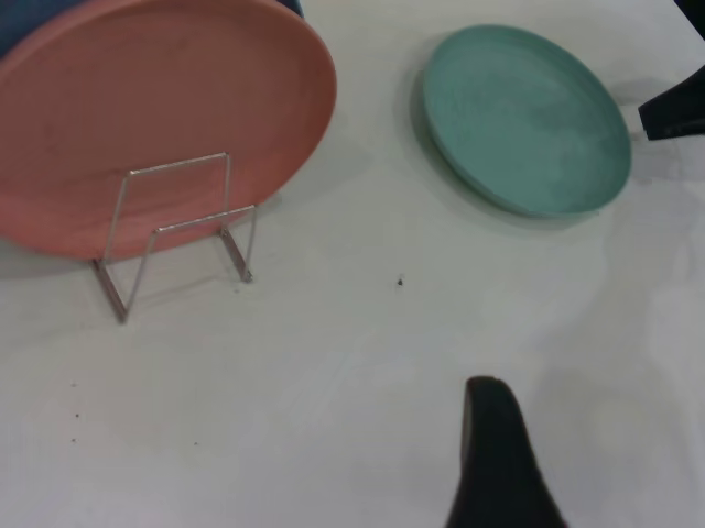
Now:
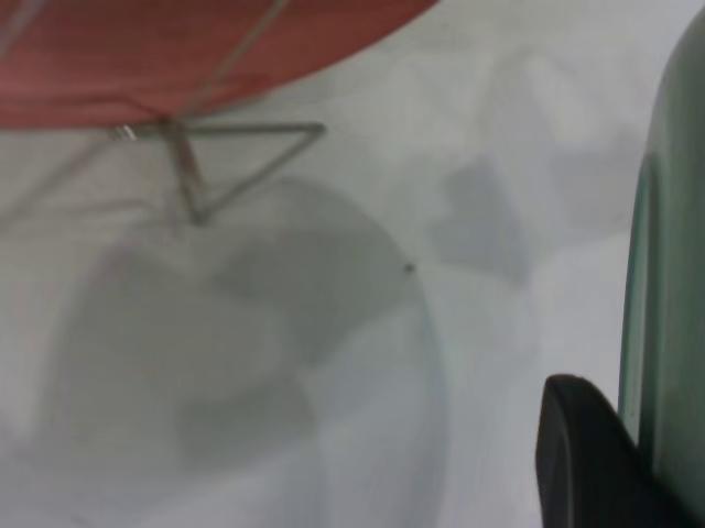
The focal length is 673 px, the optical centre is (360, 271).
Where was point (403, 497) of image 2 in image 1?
[417, 430]
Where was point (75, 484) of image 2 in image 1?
[197, 427]
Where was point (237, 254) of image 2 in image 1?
[274, 294]
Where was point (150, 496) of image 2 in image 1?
[240, 433]
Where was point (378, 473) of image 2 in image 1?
[394, 415]
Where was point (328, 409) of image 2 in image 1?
[351, 378]
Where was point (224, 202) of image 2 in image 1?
[262, 266]
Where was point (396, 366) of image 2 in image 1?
[399, 347]
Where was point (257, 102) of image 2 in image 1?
[275, 206]
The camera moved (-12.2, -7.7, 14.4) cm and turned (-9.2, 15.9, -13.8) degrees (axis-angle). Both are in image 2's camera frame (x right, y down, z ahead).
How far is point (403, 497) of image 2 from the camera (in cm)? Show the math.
Match in image 1: (417, 430)
Lens distortion: small
With the camera's turn undone = (417, 430) rotated by (9.2, -15.9, 13.8) degrees = (204, 308)
Parallax in x = 204 - 403 = -199 px
Pixels from centre = 204 - 360 = -156 px
Depth = (focal length * move right - pixels from centre * move ahead) / parallax = (673 * (-12.2) - (-156) * 14.4) / (-199) = (-8210.6 - (-2246.4)) / (-199) = -5964.2 / (-199) = 30.0 cm
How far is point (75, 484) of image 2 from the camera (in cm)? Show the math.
Match in image 1: (197, 427)
Lens distortion: small
With the camera's turn undone = (197, 427) rotated by (9.2, -15.9, 13.8) degrees = (-38, 257)
Parallax in y = 257 - 484 = -227 px
Pixels from centre = 257 - 271 = -14 px
Depth = (focal length * move down - pixels from centre * move ahead) / parallax = (673 * (-7.7) - (-14) * 14.4) / (-227) = (-5182.1 - (-201.6)) / (-227) = -4980.5 / (-227) = 21.9 cm
